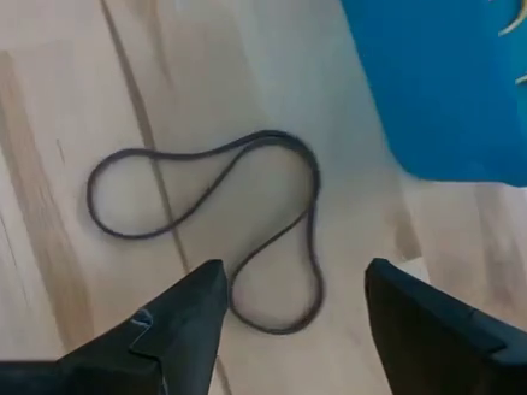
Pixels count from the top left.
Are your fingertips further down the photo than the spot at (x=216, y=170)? Yes.
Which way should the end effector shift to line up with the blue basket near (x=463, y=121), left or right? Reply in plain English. To center on the blue basket near (x=463, y=121), the arm must translate right.
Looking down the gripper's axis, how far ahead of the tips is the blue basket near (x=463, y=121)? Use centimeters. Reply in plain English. The axial distance from the jaws to the blue basket near (x=463, y=121) is 1.2 cm.
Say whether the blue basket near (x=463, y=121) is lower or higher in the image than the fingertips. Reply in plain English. The blue basket near (x=463, y=121) is higher in the image.
